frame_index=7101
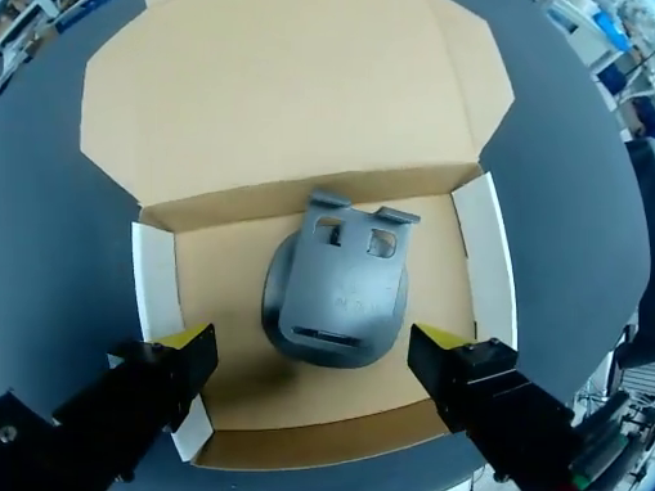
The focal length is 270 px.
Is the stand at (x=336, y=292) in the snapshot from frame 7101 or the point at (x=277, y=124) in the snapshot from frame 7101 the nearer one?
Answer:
the point at (x=277, y=124) in the snapshot from frame 7101
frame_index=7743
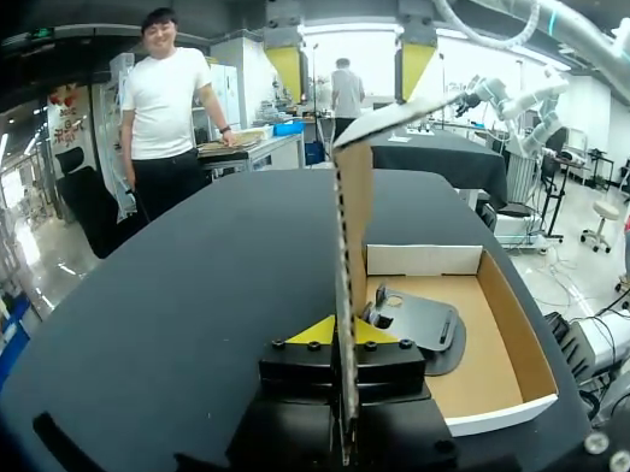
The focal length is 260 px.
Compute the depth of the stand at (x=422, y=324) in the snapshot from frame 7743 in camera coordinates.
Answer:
About 177 millimetres from the camera.
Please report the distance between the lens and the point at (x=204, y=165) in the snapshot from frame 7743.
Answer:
It's roughly 1378 millimetres from the lens.
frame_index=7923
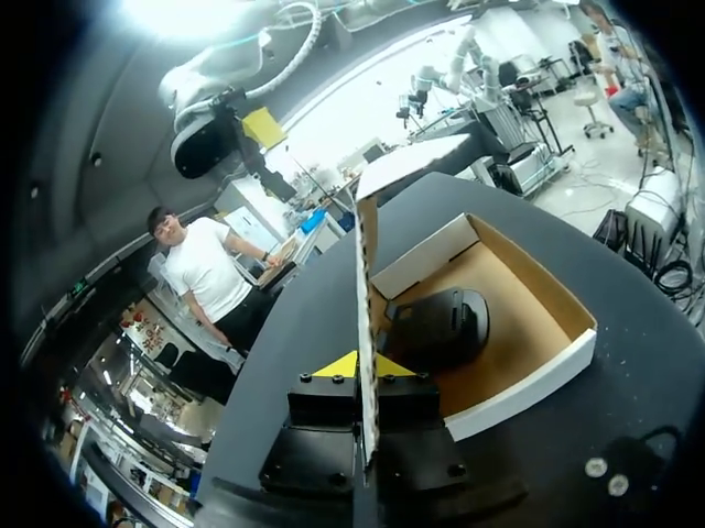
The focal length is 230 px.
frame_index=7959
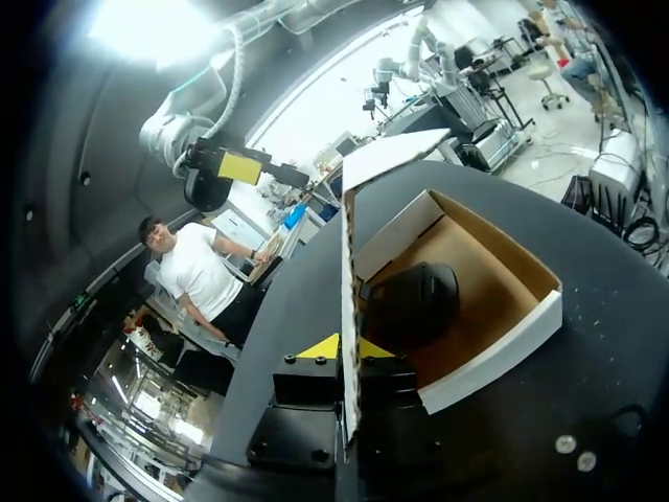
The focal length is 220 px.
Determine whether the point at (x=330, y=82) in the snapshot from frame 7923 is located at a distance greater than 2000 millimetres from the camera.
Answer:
Yes
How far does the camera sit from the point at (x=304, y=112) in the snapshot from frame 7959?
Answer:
Roughly 3667 millimetres.
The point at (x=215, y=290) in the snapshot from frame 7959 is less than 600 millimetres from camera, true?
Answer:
No
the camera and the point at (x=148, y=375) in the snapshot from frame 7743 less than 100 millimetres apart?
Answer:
No
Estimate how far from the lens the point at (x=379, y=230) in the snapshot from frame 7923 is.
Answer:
Its depth is about 570 millimetres.
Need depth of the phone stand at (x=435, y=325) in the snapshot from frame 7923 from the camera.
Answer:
Close to 184 millimetres.
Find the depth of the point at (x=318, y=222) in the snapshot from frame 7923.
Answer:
2023 millimetres from the camera.
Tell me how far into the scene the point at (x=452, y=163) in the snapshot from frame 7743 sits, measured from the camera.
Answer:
Roughly 1034 millimetres.
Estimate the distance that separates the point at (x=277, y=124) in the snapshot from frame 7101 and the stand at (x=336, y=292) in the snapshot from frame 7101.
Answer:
Somewhere around 92 millimetres.
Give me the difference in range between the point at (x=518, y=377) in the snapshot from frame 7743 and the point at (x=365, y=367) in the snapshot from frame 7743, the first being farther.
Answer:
Looks like 67 millimetres.
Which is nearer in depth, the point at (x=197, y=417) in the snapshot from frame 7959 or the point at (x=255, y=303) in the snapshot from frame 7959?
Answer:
The point at (x=255, y=303) in the snapshot from frame 7959, I think.
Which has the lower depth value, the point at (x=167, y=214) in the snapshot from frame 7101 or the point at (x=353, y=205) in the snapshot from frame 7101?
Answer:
The point at (x=167, y=214) in the snapshot from frame 7101 is closest.
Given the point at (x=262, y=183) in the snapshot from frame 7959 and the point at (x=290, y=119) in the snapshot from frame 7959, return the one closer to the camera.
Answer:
The point at (x=290, y=119) in the snapshot from frame 7959 is closest.
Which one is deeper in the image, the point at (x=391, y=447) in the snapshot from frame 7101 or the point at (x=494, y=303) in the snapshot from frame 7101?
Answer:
The point at (x=494, y=303) in the snapshot from frame 7101 lies farther out.
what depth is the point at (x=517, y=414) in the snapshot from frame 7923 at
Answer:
Estimated at 101 millimetres.
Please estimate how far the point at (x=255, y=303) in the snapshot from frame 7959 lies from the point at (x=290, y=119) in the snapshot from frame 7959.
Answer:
Around 3961 millimetres.
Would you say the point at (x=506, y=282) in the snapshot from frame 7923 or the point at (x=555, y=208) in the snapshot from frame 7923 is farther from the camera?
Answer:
The point at (x=555, y=208) in the snapshot from frame 7923 is deeper.
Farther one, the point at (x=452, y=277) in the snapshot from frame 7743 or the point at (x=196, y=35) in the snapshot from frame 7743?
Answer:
The point at (x=196, y=35) in the snapshot from frame 7743 is the farther one.
